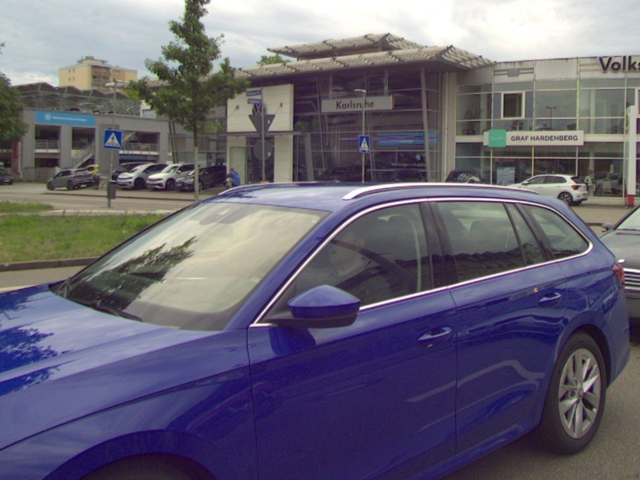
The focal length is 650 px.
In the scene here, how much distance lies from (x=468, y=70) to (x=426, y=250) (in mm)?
33576

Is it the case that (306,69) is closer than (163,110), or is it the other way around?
(163,110)

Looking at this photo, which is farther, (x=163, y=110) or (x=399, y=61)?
(x=399, y=61)

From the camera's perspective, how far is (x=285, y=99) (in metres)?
38.7

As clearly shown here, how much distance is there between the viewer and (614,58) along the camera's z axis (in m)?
32.3

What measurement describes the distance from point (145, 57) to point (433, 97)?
2345 cm

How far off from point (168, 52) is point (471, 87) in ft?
82.0

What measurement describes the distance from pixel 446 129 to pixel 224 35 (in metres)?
22.3

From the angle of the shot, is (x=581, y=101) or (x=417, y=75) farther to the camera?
(x=417, y=75)

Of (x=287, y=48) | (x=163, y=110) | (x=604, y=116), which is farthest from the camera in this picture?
(x=287, y=48)

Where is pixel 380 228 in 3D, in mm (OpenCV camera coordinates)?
(296, -52, 3154)

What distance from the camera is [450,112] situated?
120ft

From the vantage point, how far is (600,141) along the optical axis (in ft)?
110

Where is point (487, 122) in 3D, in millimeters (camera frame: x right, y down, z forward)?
(9471, -6349, 36409)

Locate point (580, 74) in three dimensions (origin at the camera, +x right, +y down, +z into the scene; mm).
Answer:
(13363, -8114, 32891)

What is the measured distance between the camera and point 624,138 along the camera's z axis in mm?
32502

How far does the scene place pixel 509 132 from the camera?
34.5 meters

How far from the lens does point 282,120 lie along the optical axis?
39.1 m

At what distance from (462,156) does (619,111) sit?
8.27 metres

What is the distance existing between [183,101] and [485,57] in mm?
21509

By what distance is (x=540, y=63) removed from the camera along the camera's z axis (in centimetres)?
3362

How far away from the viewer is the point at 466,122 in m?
37.0

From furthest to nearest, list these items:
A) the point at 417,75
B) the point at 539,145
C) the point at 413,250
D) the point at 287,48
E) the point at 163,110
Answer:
the point at 287,48
the point at 417,75
the point at 539,145
the point at 163,110
the point at 413,250
